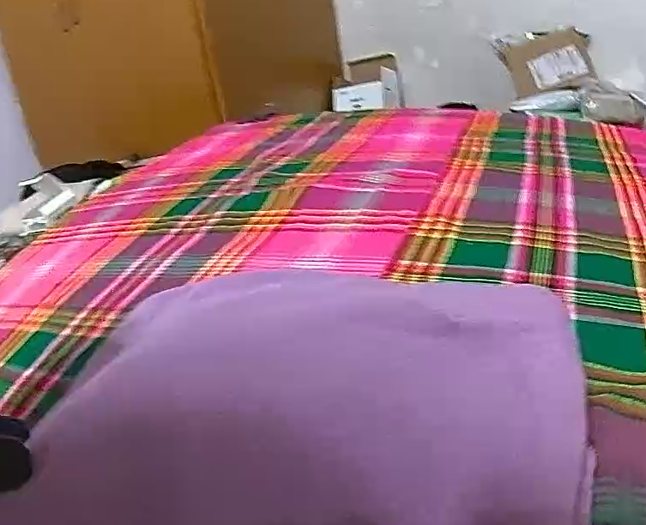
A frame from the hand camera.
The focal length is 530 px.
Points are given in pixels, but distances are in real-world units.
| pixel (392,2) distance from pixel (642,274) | 53.1in |
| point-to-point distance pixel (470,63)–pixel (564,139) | 38.5in |
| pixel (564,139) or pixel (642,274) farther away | Pixel (564,139) |
